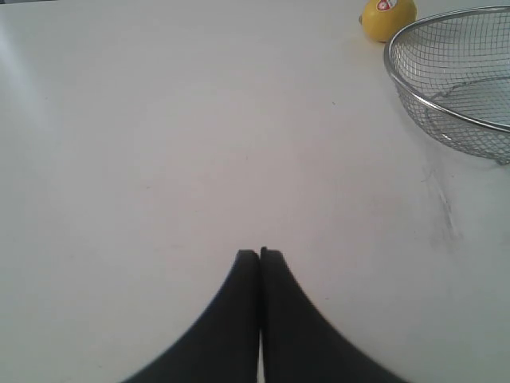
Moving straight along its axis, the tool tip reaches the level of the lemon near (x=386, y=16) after 39 centimeters.
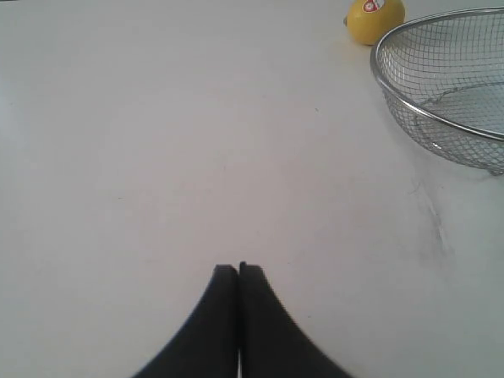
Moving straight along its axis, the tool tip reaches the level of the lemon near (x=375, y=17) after 39 centimeters.
